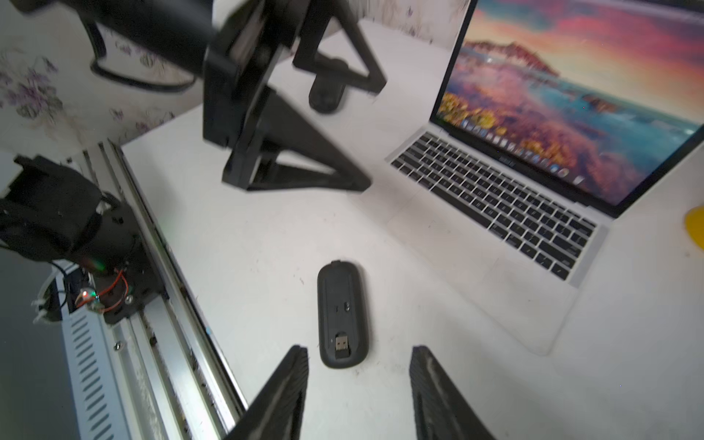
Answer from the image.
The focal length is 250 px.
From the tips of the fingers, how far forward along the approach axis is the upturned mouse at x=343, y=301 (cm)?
15.2 centimetres.

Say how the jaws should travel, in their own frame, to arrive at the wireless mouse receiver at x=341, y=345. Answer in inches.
Left 0.6 inches, then down 5.5 inches, then forward 4.5 inches.

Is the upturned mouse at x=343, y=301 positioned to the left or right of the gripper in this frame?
Left.

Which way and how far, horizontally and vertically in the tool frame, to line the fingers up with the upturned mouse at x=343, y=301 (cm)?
Left 1.4 centimetres, then down 11.9 centimetres.

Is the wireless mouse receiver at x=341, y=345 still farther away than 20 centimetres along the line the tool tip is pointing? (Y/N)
N.

